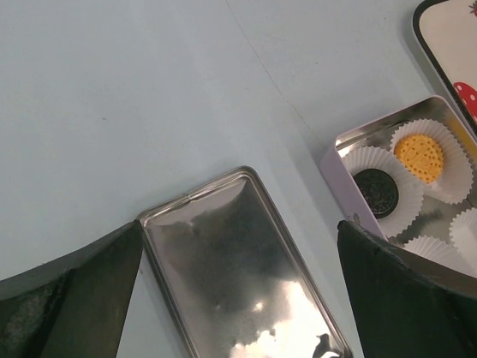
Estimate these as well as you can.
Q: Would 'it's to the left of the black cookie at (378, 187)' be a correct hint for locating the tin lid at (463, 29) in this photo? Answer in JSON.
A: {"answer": "no"}
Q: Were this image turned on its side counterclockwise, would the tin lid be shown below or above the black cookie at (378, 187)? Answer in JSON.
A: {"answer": "above"}
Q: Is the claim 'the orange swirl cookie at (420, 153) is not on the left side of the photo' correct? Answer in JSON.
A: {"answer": "yes"}
